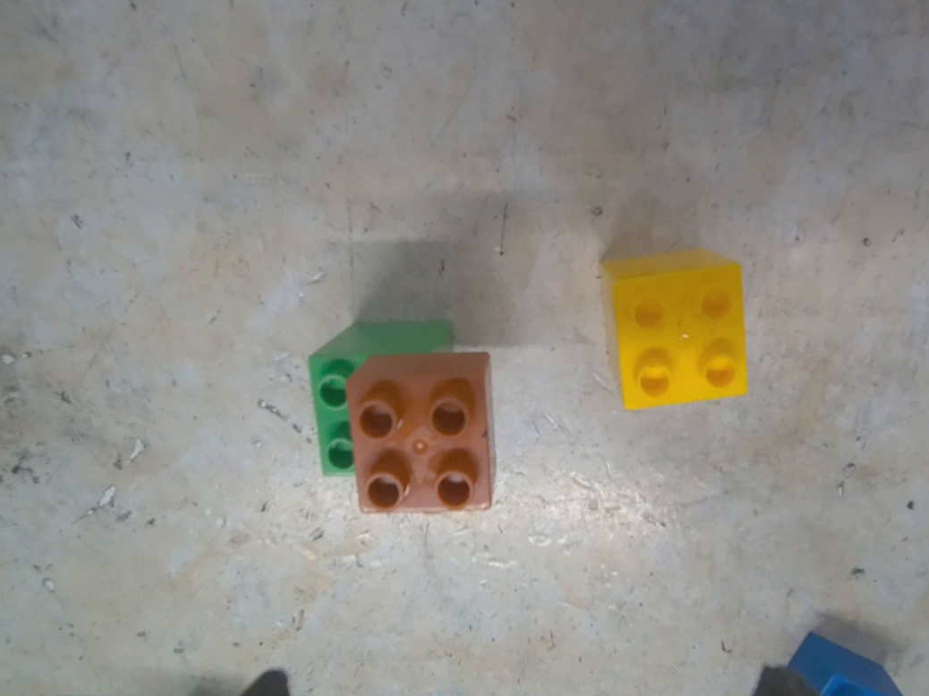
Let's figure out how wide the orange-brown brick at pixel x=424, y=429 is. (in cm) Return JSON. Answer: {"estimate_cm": 3.1}
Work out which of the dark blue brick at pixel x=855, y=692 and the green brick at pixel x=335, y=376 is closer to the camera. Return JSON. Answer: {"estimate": "green brick"}
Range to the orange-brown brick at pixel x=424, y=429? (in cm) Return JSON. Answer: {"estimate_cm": 13.7}
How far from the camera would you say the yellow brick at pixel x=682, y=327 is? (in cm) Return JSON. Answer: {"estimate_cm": 14.9}
